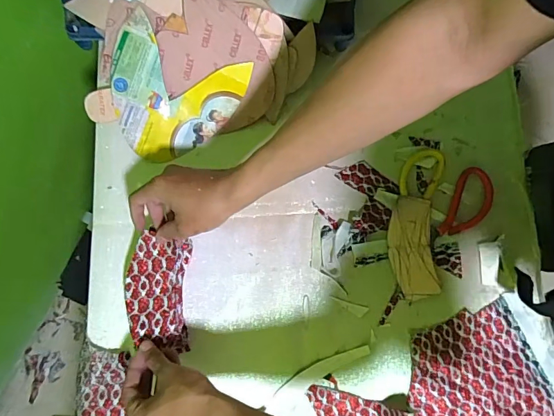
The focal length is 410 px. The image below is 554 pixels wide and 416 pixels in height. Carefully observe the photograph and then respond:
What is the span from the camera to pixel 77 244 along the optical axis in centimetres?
119.5

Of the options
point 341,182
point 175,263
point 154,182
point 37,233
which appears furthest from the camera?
point 37,233

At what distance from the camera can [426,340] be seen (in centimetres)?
52.9

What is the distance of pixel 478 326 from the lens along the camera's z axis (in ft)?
1.761

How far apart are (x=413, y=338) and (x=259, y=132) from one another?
0.345 metres

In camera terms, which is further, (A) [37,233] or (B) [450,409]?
(A) [37,233]

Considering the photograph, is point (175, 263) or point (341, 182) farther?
point (341, 182)

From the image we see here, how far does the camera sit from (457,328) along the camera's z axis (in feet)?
1.757

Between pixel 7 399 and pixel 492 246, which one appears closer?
pixel 492 246

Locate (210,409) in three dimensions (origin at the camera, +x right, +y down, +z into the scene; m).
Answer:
(-0.061, 0.183, 0.371)

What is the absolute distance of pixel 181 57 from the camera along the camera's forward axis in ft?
1.714

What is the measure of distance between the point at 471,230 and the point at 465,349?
15.7 cm

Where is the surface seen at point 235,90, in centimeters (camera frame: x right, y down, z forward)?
(-5.6, -15.6, 54.3)

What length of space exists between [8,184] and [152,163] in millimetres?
716

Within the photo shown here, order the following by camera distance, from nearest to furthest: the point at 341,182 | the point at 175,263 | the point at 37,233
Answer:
the point at 175,263, the point at 341,182, the point at 37,233

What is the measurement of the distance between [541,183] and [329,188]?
0.981 ft

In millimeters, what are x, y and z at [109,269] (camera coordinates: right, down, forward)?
(-222, 81, 543)

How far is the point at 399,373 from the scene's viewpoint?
1.708ft

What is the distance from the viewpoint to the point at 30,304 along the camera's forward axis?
1.189 m

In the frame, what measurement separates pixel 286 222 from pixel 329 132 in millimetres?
216

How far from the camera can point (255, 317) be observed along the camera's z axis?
1.731ft

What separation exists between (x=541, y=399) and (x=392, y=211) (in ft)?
0.978

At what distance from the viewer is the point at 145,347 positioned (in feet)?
1.497
